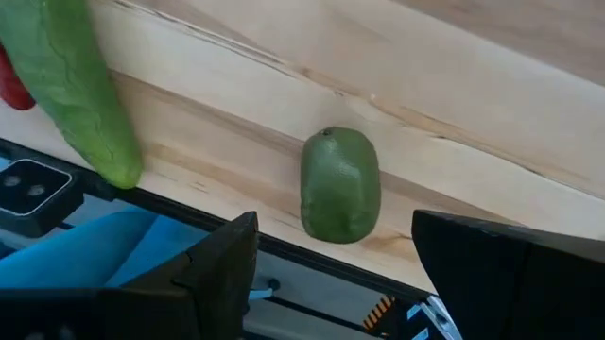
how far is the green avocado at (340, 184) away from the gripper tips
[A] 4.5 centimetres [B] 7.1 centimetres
A

